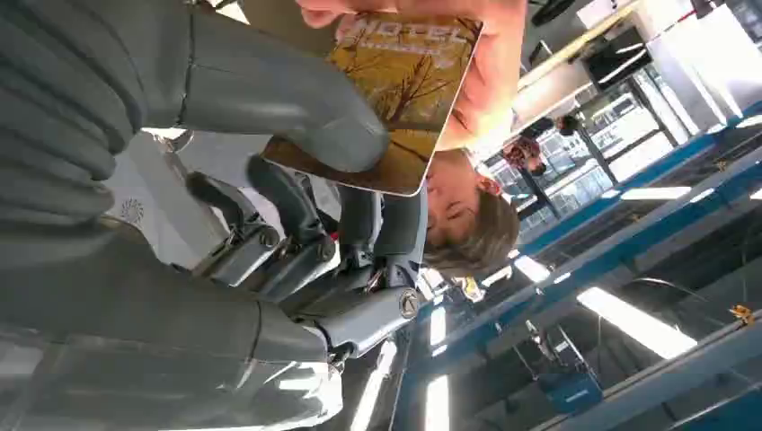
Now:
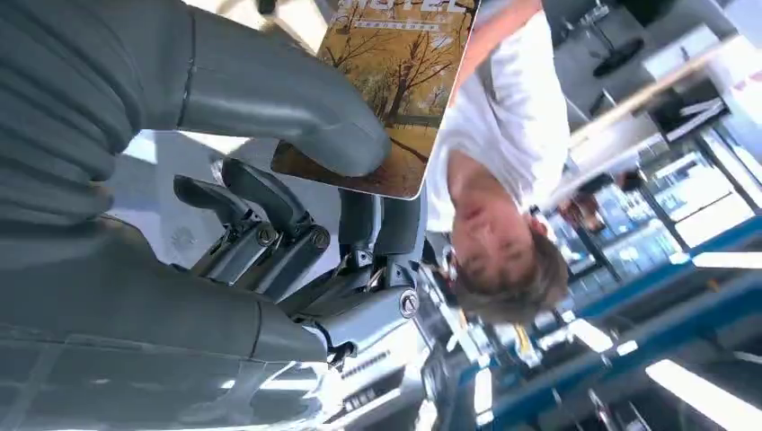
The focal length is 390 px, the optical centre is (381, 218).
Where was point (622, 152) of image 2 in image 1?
[560, 98]
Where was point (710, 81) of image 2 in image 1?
[635, 28]
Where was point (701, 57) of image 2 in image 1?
[628, 7]
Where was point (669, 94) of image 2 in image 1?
[601, 42]
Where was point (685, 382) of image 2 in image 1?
[606, 303]
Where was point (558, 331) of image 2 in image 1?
[501, 270]
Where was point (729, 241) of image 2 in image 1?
[650, 177]
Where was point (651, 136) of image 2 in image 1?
[586, 82]
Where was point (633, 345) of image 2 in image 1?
[566, 274]
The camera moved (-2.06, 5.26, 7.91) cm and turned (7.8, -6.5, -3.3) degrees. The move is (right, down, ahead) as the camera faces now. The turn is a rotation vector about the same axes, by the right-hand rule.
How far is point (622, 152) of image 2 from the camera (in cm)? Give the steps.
Same point in image 1: (560, 98)
Lens distortion: small
Without the rotation = (560, 98) rotated by (-7.8, 6.5, 3.3) degrees = (616, 161)
Shift in y = 161 - 152 = 9 px, too small to triangulate
Depth ≈ 267.6 cm
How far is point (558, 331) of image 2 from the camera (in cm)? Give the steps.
Same point in image 1: (501, 270)
Lens distortion: small
Without the rotation = (501, 270) rotated by (-7.8, 6.5, 3.3) degrees = (551, 338)
Shift in x = 551 - 558 = -7 px, too small to triangulate
Depth ≈ 185.6 cm
